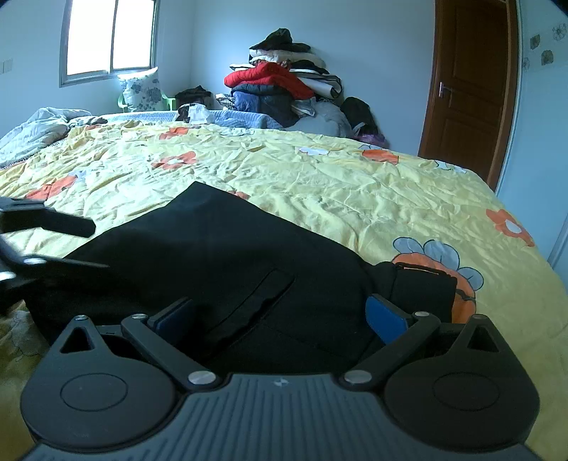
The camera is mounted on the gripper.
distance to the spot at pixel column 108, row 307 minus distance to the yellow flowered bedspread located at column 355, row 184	-25.3 centimetres
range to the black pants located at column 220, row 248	15.5 centimetres
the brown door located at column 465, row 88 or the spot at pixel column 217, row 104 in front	The brown door located at column 465, row 88
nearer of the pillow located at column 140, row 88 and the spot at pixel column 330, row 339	The spot at pixel column 330, row 339
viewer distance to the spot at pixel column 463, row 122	173.0 centimetres
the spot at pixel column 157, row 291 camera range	13.2 centimetres
